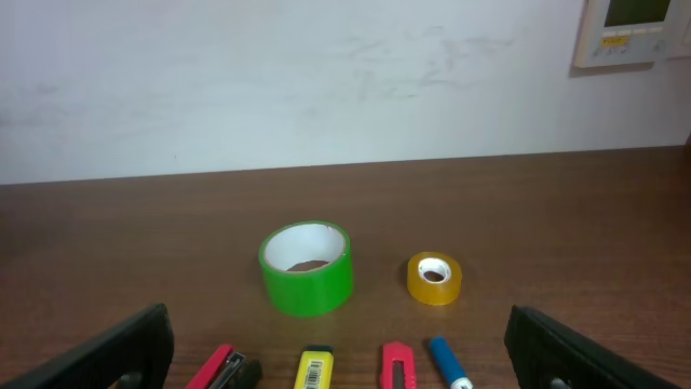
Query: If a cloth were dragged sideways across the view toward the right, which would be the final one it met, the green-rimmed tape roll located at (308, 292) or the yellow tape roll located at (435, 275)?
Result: the yellow tape roll
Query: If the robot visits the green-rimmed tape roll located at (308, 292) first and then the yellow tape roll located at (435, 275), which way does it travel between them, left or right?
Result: right
